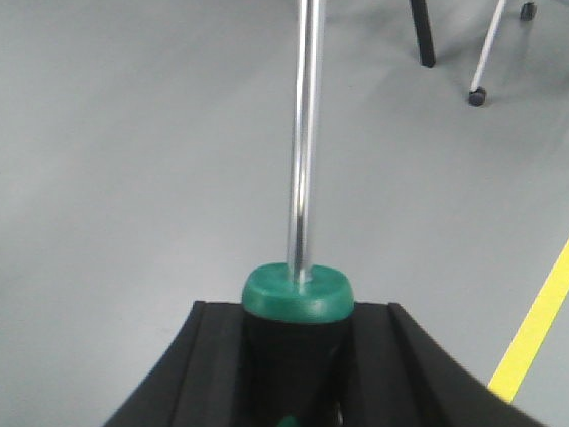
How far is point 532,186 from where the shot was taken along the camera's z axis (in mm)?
1367

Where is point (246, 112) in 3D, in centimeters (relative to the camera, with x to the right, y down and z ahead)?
(-12.6, -33.6, 166.7)

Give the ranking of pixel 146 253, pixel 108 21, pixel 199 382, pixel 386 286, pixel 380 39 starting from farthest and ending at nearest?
pixel 108 21 > pixel 380 39 > pixel 146 253 > pixel 386 286 > pixel 199 382

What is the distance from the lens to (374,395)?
0.090 metres

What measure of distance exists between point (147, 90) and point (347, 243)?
94.9cm

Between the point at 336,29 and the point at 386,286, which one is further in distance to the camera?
the point at 336,29

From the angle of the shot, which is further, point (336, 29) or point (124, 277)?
point (336, 29)

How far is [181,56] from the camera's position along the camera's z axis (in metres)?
1.879

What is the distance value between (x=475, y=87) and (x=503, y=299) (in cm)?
67.7

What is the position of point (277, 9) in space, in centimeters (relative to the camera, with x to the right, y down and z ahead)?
(-2.6, -80.2, 196.9)

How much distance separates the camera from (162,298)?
1.321 meters

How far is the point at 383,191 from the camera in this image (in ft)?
4.643

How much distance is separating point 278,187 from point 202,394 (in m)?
1.391

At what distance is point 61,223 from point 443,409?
1.578 meters

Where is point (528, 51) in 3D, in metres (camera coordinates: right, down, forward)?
(0.814, -0.541, 1.662)

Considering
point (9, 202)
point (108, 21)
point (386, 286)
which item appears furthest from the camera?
point (108, 21)

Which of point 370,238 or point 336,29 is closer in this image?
point 370,238

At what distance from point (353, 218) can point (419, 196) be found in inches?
7.73

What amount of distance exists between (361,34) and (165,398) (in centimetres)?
188.9

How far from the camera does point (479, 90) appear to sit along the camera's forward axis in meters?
1.535

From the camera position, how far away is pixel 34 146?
5.553ft

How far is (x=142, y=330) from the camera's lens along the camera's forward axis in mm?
1278

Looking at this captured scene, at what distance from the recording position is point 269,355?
0.106m
